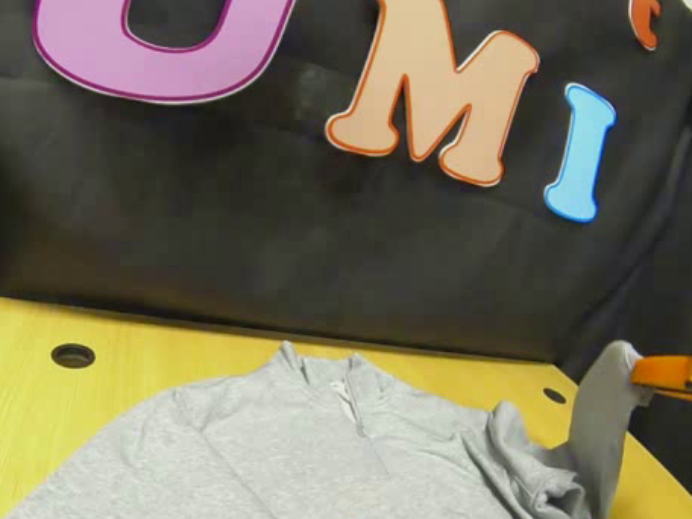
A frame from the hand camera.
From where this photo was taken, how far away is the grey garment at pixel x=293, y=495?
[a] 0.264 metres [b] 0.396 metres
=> b
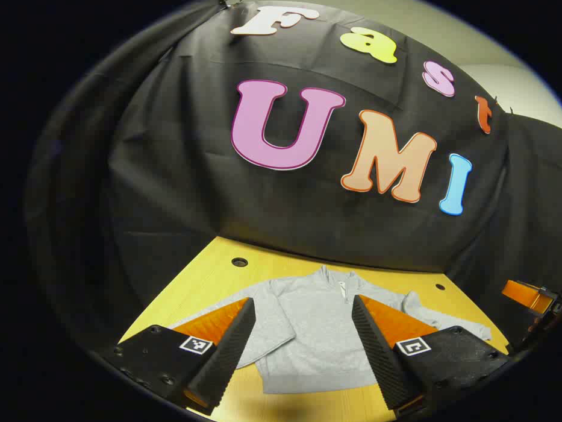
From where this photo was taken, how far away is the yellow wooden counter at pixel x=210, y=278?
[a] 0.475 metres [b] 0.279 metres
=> a
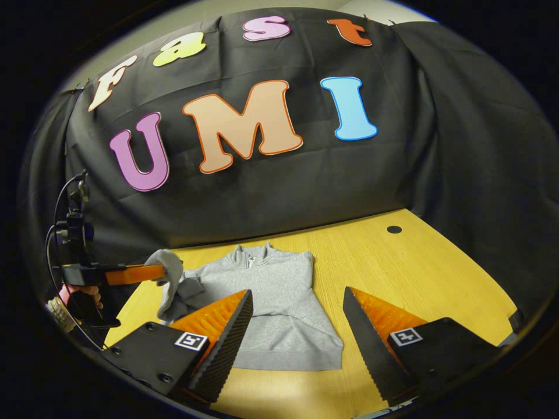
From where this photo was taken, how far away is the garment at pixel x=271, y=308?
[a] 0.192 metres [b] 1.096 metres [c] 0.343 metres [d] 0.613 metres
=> c
